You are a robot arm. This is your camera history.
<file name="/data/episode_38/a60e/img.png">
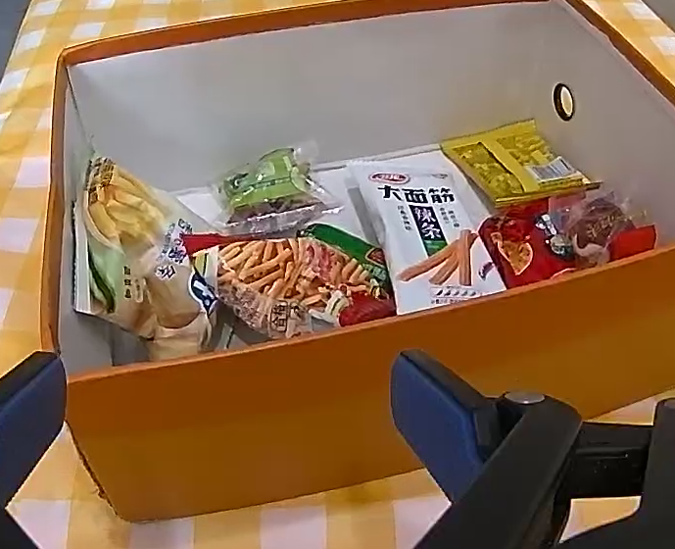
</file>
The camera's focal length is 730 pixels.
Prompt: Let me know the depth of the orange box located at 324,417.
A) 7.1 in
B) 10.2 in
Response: B

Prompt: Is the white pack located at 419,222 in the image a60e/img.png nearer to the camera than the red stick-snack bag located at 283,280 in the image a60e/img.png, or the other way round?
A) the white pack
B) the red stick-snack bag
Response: B

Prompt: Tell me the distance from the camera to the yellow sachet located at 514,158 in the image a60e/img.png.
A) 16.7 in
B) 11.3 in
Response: A

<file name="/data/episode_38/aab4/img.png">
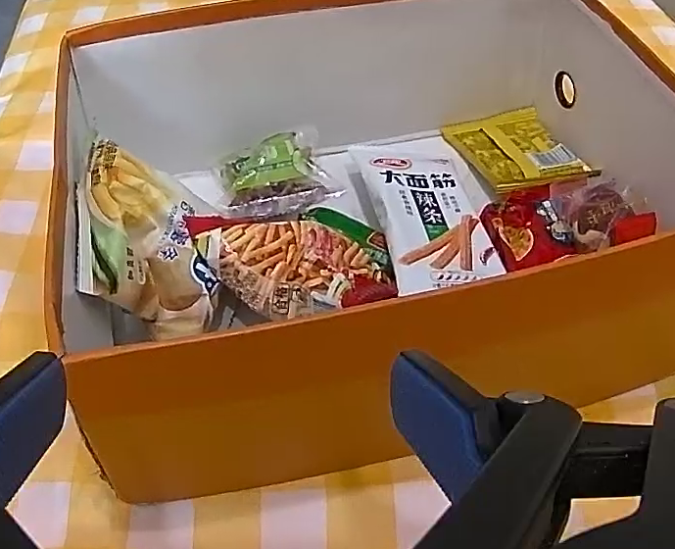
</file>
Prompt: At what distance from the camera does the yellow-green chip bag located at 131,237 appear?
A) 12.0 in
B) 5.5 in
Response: A

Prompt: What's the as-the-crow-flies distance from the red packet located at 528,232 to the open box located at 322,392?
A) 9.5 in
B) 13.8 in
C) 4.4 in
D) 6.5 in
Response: D

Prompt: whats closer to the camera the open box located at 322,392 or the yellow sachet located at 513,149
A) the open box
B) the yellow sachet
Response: A

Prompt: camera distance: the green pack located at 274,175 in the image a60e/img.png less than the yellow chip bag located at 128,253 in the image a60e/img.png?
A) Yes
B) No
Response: B

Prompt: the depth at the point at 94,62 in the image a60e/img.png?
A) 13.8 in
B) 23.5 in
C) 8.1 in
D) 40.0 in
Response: A

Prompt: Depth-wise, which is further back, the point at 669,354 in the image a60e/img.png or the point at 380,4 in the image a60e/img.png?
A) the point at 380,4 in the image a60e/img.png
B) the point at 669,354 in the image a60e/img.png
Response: A

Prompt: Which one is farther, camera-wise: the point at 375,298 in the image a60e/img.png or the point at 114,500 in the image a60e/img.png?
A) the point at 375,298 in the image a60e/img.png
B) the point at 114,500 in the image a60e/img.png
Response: A

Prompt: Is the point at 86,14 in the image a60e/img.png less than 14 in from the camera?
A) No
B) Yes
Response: A

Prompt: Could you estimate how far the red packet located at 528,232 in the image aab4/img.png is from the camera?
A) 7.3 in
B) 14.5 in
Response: B

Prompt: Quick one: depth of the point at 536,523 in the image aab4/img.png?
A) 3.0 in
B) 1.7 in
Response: A

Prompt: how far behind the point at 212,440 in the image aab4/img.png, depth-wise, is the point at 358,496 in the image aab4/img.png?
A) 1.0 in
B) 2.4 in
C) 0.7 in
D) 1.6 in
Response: D

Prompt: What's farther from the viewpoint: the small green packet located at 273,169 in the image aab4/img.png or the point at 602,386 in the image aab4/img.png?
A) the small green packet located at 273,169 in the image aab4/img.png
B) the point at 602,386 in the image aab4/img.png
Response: A

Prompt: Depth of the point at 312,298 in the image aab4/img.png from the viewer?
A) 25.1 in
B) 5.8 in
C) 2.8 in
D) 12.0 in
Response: D

